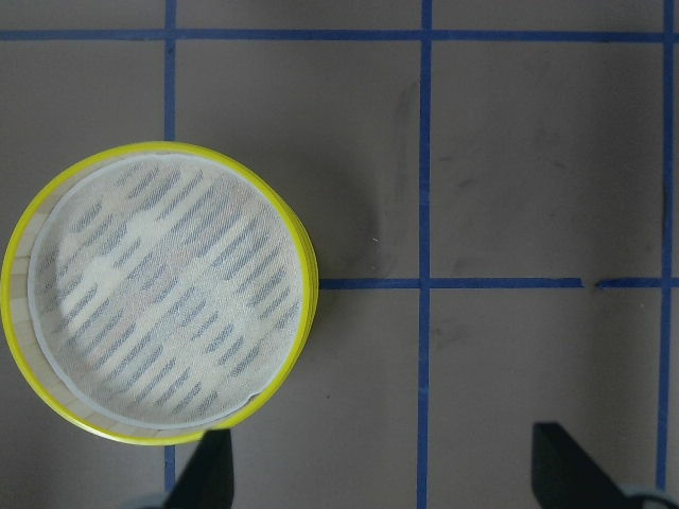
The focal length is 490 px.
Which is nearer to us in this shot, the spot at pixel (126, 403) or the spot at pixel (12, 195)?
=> The spot at pixel (126, 403) is closer.
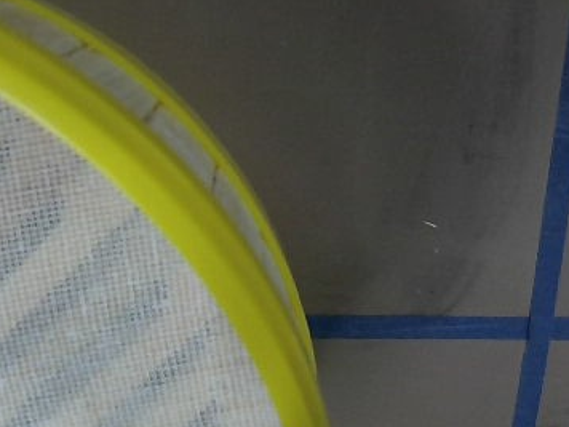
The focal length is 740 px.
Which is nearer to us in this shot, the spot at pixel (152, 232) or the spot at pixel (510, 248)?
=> The spot at pixel (152, 232) is closer.
